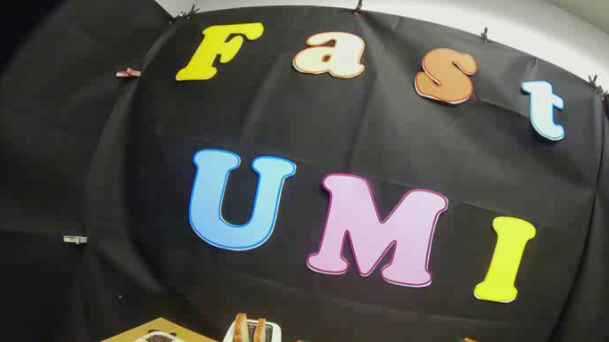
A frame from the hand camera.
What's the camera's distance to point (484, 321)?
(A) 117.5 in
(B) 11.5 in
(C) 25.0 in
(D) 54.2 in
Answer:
C
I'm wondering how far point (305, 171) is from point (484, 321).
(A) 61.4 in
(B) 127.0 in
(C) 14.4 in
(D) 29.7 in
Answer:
D
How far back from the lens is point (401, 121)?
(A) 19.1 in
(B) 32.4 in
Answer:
B
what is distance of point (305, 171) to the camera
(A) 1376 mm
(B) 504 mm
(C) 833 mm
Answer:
C
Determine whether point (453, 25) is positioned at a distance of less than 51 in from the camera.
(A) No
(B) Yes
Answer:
B
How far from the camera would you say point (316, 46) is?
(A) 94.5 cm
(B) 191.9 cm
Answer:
A
